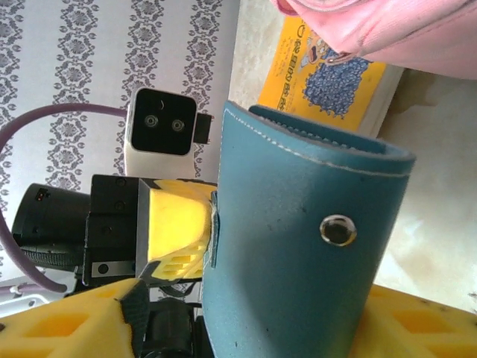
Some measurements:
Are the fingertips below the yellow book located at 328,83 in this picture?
yes

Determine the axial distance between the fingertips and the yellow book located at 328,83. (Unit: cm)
20.0 centimetres

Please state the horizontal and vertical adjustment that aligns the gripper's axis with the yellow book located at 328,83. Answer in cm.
right: 7.7 centimetres, up: 3.6 centimetres

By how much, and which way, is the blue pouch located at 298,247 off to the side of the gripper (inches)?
right: 0.5 inches

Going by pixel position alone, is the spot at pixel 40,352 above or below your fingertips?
below

